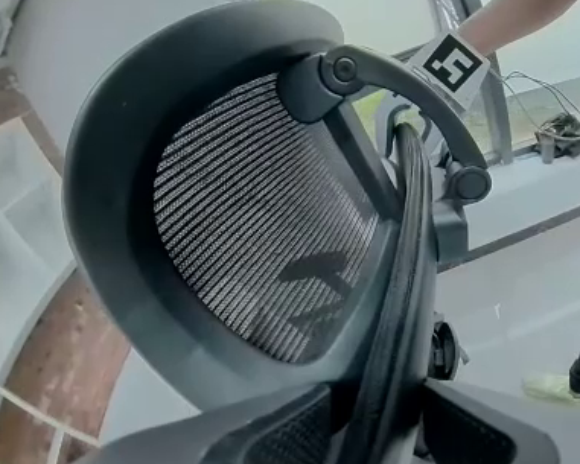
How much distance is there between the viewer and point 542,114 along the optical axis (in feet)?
2.299

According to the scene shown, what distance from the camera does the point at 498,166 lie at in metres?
0.907

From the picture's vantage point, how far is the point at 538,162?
2.432 feet

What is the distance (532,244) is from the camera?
81.5 cm

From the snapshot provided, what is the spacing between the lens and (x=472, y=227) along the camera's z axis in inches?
36.55

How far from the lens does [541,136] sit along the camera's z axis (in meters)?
0.678

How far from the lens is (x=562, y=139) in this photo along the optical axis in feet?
1.987

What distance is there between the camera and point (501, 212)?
0.837m

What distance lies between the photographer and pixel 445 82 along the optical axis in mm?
209
